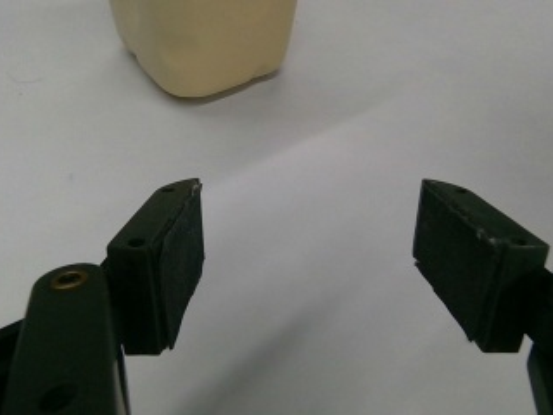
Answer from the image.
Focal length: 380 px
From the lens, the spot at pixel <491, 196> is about 20.0 cm away.
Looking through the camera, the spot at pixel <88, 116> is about 19.3 cm away.
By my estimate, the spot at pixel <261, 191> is 18.1 cm from the camera.
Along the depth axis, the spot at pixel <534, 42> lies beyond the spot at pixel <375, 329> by 16.7 cm.
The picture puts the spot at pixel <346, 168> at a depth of 19.7 cm.
